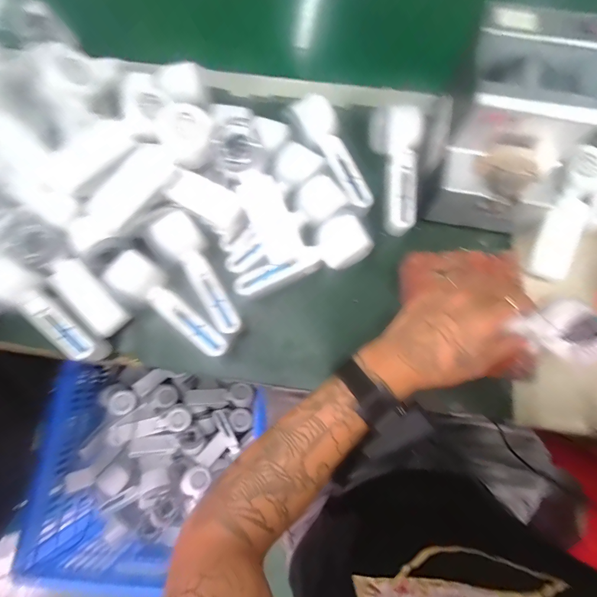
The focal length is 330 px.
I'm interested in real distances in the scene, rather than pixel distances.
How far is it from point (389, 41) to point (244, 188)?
0.90m

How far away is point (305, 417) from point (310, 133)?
1.110 feet

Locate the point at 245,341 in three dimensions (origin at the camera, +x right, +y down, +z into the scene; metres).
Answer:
(-0.065, 0.054, 0.408)

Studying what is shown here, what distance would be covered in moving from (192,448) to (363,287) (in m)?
0.60

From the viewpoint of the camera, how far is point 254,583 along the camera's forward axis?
244mm

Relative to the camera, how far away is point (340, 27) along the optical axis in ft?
3.47

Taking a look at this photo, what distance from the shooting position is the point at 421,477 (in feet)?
1.48

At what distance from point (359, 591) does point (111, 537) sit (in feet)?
2.39

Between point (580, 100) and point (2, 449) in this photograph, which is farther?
point (2, 449)

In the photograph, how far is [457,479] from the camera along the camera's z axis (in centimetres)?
45.2

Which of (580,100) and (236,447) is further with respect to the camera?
(236,447)

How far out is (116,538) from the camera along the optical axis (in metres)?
0.73

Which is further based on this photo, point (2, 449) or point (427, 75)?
point (427, 75)

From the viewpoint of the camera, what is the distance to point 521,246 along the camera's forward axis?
1.417 feet

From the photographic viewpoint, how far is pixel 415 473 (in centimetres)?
45.6

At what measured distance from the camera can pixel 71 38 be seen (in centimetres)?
50.6

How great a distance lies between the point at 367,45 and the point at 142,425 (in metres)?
1.24

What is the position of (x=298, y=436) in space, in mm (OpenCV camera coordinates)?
(0, 125, 299)

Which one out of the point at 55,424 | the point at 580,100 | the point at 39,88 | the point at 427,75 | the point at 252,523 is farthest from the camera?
the point at 427,75

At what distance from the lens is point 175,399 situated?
0.82 metres

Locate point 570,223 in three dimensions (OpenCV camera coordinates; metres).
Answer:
(0.349, -0.097, 0.424)

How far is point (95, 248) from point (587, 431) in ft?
1.98

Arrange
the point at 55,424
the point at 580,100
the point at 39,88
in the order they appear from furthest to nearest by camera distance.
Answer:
the point at 55,424
the point at 39,88
the point at 580,100
